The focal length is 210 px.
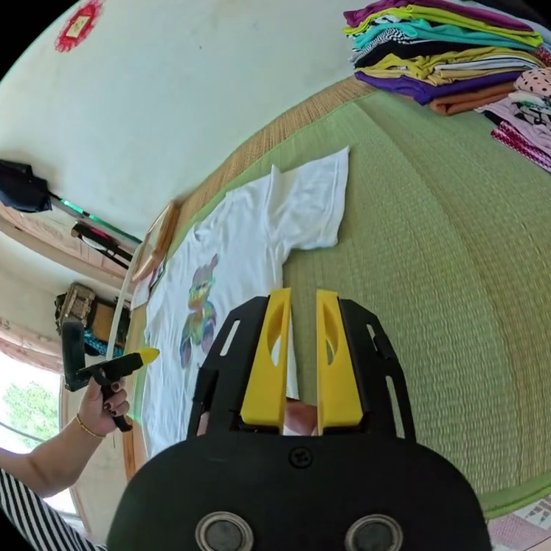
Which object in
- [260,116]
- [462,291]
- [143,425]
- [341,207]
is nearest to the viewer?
[462,291]

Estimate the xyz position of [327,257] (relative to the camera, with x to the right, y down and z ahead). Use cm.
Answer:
(8.3, -3.0, 32.3)

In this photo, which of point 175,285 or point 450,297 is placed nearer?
point 450,297

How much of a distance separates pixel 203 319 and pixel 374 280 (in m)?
0.422

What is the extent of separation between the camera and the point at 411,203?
255 mm

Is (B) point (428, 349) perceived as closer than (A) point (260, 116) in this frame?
Yes

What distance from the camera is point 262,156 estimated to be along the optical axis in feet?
2.282

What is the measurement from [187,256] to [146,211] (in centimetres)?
84.1

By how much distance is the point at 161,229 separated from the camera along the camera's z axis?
1053mm

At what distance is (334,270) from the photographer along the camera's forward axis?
11.93 inches

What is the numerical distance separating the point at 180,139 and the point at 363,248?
1081 mm

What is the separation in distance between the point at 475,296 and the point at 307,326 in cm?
22.4

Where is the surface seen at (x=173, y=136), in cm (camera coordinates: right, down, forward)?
(-52.9, -70.3, 86.3)

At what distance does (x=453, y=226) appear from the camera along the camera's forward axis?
0.656ft

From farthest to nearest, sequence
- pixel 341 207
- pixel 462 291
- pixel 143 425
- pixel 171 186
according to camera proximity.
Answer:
pixel 171 186 → pixel 143 425 → pixel 341 207 → pixel 462 291

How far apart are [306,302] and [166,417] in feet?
1.739

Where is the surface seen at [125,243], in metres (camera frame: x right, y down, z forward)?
(-1.223, -0.281, 1.444)

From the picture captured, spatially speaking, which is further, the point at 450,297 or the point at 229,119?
the point at 229,119

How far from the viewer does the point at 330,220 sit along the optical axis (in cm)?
34.6

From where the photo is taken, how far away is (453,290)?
176mm

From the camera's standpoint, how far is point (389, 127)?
0.346m

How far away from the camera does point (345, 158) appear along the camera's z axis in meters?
0.384

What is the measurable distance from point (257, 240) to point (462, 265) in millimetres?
398
